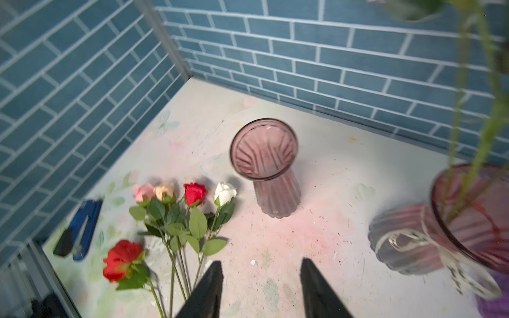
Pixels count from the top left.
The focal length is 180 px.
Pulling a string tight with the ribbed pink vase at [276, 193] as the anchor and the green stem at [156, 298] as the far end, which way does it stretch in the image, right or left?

left

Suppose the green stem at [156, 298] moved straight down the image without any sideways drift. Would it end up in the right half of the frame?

no

